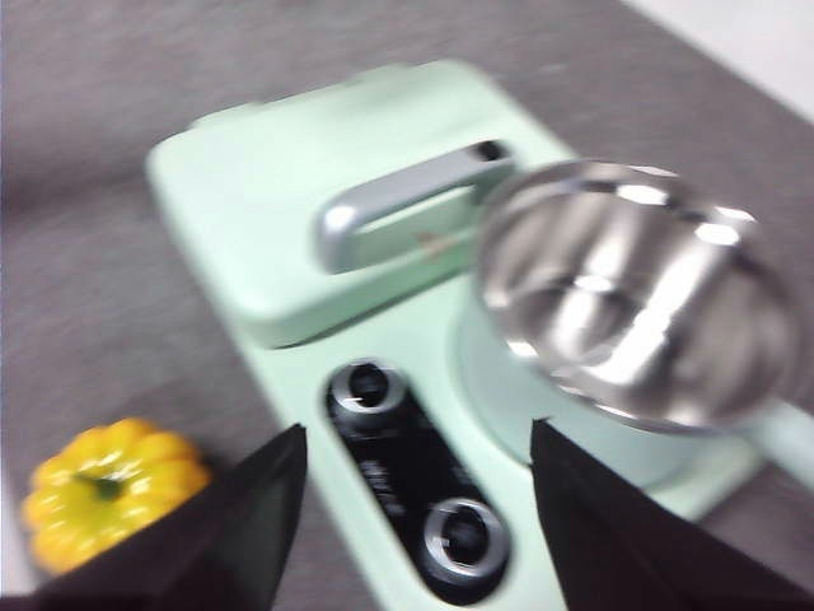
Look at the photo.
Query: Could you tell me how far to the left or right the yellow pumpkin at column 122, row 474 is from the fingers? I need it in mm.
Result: For the yellow pumpkin at column 122, row 474: 146 millimetres left.
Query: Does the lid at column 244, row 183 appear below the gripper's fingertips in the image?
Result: No.
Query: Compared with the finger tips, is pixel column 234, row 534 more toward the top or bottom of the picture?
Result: Pixel column 234, row 534 is closer to the bottom edge than the finger tips.
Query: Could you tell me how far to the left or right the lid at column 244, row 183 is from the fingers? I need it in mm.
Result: For the lid at column 244, row 183: 107 millimetres left.
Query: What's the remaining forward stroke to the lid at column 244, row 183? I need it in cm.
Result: 25.3 centimetres in the pointing direction.
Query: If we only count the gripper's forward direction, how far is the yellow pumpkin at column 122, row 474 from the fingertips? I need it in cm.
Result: The yellow pumpkin at column 122, row 474: 13.2 centimetres.
